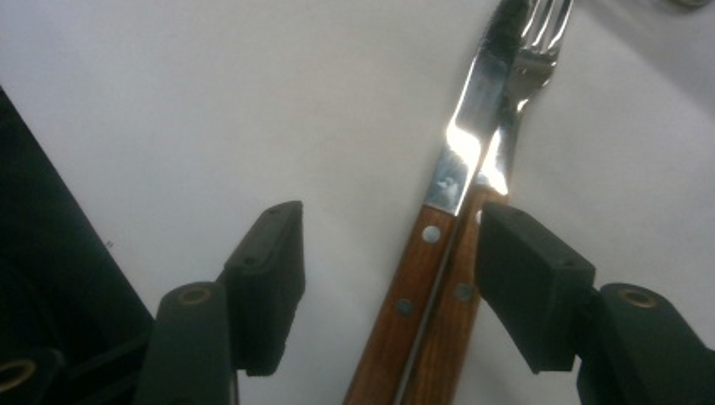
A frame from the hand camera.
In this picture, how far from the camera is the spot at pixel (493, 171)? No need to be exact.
0.13 metres
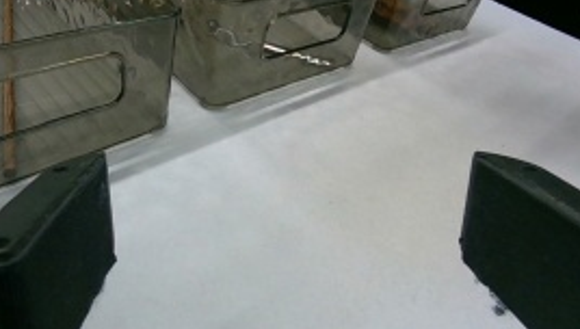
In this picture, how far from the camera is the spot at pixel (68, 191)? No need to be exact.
0.08 metres
